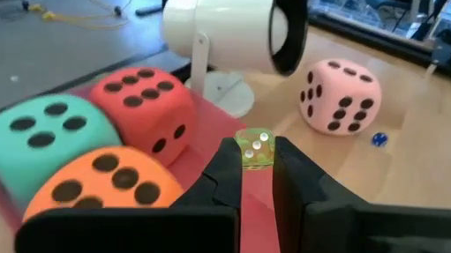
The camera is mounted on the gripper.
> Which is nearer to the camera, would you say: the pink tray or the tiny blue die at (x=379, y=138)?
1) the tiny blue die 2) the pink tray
2
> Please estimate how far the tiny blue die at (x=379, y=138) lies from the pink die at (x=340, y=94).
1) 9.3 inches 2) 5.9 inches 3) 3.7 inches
3
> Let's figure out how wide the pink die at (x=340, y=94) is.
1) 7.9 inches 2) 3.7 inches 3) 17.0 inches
2
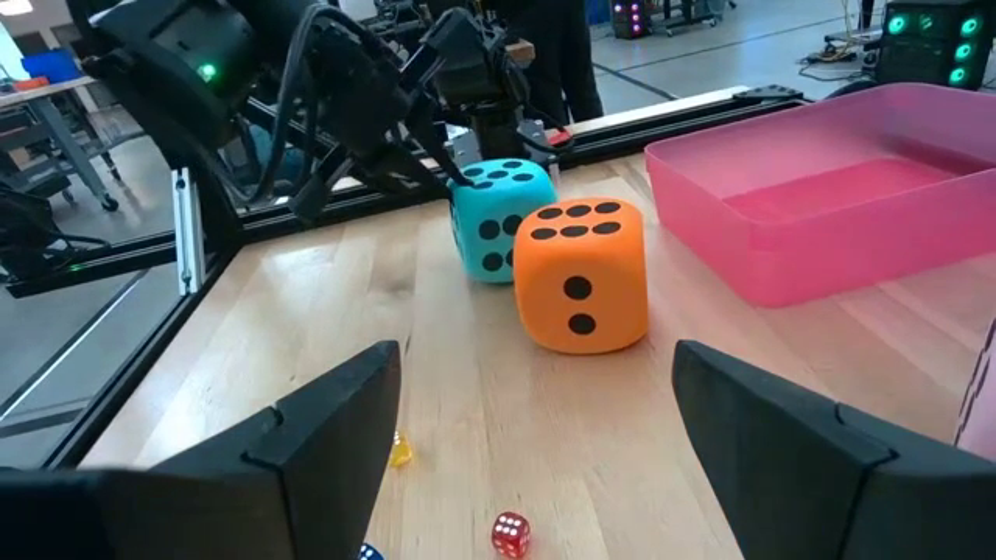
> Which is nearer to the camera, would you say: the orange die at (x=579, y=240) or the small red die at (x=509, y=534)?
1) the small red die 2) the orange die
1
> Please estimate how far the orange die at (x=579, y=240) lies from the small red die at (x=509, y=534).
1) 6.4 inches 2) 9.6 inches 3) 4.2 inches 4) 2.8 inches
1
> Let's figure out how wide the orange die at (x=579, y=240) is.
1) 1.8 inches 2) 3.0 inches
2
